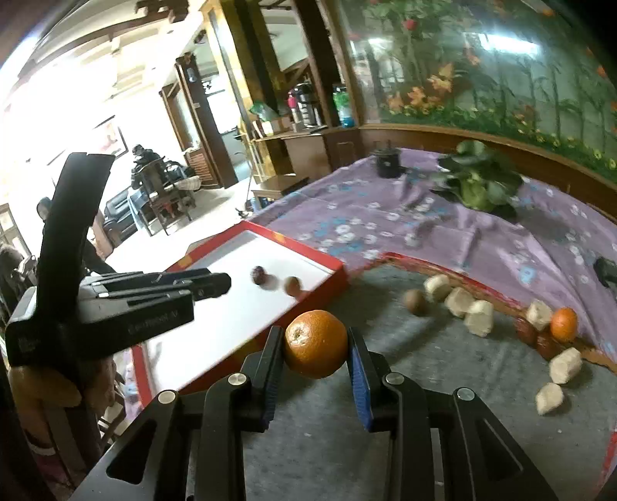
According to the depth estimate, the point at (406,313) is twenty-two centimetres from the camera.
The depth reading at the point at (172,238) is two hundred sixty-one centimetres.
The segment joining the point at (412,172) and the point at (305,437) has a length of fifty-five centimetres.
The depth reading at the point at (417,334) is twenty centimetres.
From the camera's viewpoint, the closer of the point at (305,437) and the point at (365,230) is the point at (305,437).
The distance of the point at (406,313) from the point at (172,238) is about three hundred five centimetres.
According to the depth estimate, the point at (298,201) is forty-nine centimetres from the camera.
